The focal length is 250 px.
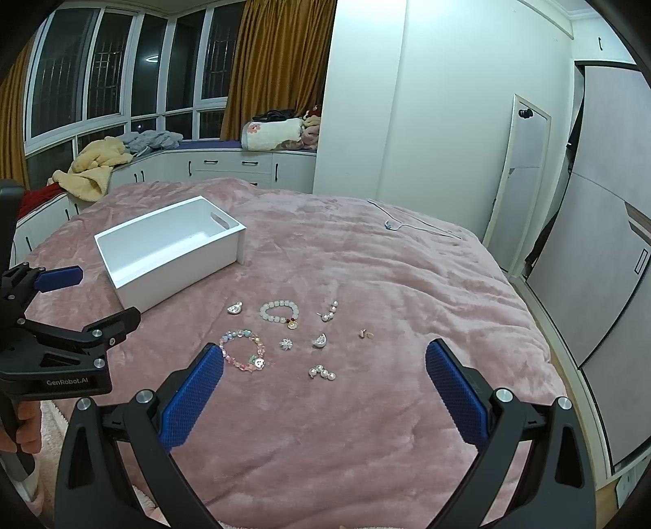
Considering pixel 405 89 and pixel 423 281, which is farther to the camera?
pixel 405 89

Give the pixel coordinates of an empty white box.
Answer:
(163, 252)

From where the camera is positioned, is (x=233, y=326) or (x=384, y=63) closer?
(x=233, y=326)

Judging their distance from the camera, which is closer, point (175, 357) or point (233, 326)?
point (175, 357)

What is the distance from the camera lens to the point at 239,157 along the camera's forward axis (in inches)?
66.89

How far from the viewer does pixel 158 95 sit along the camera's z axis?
1836 millimetres

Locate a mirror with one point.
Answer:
(517, 183)

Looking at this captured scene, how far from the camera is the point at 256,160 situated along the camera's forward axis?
1.699 metres

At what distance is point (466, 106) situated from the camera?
1.080 m

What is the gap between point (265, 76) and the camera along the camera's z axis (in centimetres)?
170.0

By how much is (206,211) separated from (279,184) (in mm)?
1342

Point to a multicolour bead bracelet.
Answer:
[243,351]

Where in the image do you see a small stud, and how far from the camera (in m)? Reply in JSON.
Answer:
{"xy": [366, 334], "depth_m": 0.427}

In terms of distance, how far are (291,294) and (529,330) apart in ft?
1.733

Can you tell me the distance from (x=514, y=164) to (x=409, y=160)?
78.4 cm

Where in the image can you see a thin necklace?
(411, 224)

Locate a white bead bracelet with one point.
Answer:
(280, 311)

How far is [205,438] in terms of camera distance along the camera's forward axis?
243mm

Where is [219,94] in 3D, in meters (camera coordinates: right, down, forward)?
(-1.074, -1.787, 1.910)

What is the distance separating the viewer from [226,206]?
2.522 feet

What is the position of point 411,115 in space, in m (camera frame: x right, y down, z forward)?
(0.488, -0.882, 1.169)

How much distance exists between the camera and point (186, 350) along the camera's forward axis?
1.119 ft

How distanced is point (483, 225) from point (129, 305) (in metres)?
1.884
